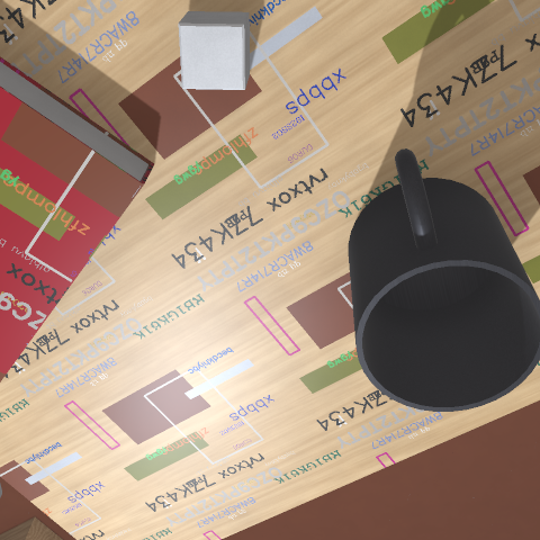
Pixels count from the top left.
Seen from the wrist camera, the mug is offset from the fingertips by 9.4 centimeters to the right.
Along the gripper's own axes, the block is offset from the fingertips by 3.9 centimeters to the left, 0.0 centimeters up and 27.2 centimeters forward.
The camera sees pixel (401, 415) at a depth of 48.2 centimeters.
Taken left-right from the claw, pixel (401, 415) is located 7.8 centimeters to the right.
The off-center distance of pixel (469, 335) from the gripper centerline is 10.1 centimeters to the right.
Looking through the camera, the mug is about 42.6 centimeters away.
